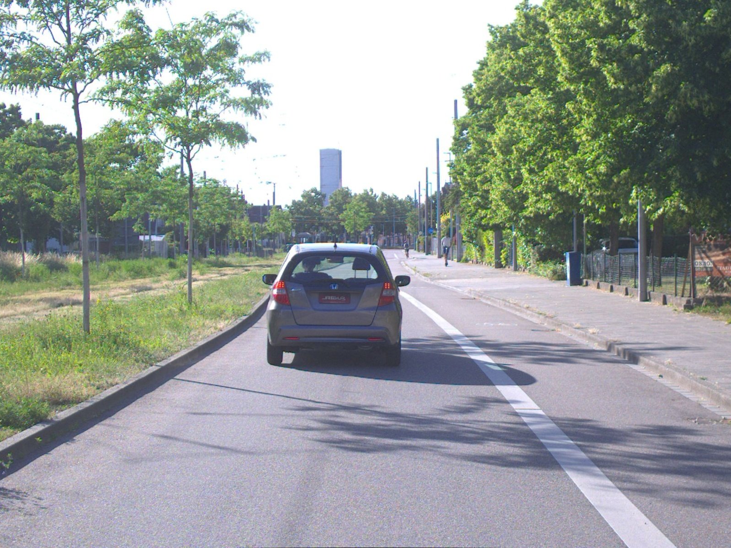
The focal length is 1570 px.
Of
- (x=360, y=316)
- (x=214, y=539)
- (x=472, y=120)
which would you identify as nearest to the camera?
(x=214, y=539)

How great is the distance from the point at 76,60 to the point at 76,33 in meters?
0.51

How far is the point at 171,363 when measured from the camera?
1833 cm

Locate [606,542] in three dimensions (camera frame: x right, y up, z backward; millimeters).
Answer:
(1297, -1435, -8419)

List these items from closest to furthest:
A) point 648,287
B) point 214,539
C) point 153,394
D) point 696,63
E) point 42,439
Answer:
1. point 214,539
2. point 42,439
3. point 153,394
4. point 696,63
5. point 648,287

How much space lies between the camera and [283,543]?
8.23m

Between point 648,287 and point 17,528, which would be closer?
point 17,528

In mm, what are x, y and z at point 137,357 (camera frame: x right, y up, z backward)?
(-2606, -951, -17863)

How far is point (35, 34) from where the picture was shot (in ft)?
62.3

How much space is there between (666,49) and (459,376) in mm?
12578

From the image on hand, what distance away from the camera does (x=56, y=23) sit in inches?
728

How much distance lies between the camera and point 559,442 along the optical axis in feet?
41.5

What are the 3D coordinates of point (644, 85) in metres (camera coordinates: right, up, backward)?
(5.16, 3.46, -28.90)

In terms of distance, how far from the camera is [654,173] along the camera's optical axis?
98.9ft

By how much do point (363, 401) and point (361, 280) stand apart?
116 inches

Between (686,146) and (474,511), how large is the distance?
68.1 ft

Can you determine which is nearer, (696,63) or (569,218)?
(696,63)

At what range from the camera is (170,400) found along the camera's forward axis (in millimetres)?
15392

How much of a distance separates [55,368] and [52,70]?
143 inches

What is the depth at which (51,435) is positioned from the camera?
38.0 ft

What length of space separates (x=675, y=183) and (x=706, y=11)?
10.7ft

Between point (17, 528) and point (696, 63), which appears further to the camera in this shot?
point (696, 63)

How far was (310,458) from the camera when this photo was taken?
11.3 meters
